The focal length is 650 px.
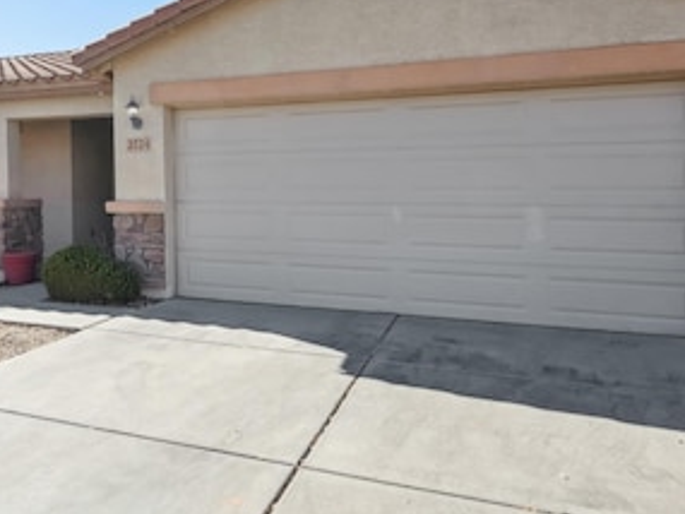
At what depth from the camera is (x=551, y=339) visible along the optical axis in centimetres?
733

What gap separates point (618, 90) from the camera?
7.44 meters

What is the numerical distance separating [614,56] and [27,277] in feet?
28.5

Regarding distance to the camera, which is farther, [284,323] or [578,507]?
[284,323]

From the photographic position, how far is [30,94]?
948 cm

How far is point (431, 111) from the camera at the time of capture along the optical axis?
7890 mm

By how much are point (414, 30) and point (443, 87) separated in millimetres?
735

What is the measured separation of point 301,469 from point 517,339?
3768mm

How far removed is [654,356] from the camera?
6.88 metres

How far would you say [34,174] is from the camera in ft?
40.4

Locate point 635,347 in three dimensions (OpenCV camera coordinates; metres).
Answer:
(2.72, 0.83, 7.17)

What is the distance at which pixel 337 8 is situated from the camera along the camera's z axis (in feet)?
25.5

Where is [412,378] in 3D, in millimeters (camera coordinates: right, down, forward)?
(523, 1013, 5931)

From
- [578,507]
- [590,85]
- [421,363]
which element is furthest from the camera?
[590,85]

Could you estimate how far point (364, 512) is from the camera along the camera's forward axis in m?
3.66

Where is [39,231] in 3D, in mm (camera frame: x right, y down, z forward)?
(-5345, -439, 10668)

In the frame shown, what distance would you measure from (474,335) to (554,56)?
3004mm

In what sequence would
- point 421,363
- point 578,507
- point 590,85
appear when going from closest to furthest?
point 578,507 < point 421,363 < point 590,85

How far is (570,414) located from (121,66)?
6.84 metres

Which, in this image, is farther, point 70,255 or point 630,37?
point 70,255

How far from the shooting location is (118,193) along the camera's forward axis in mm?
8722

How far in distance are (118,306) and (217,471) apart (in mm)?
4995

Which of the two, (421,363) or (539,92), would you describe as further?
(539,92)
